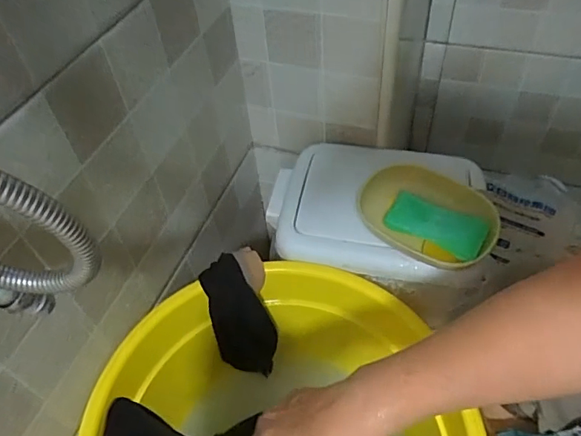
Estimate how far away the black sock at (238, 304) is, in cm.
57.7
